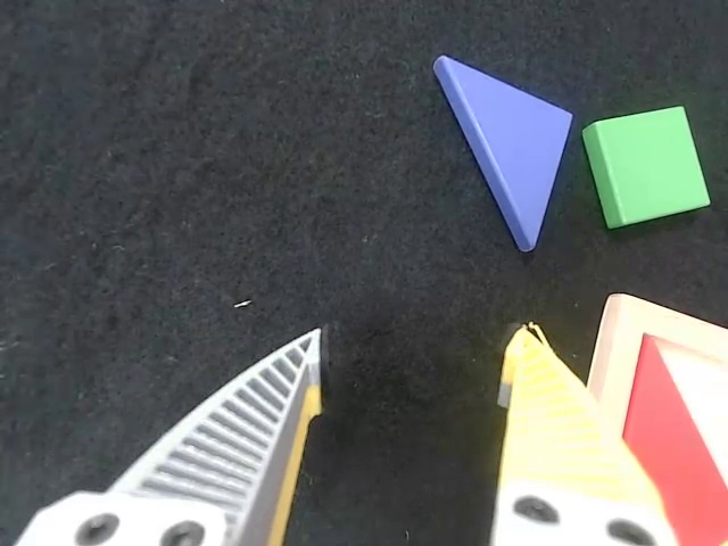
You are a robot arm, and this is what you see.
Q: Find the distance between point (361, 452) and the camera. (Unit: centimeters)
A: In this image, the depth of point (361, 452) is roughly 14.8 cm.
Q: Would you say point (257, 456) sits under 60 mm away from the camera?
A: No.
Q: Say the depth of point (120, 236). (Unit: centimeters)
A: Point (120, 236) has a depth from the camera of 14.2 cm.
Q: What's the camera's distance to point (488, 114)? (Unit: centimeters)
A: From where the picture was taken, point (488, 114) is about 16.4 cm away.
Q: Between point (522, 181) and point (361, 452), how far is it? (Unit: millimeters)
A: As the crow flies, point (361, 452) to point (522, 181) is 96 mm.
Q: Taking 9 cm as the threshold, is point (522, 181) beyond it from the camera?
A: Yes.
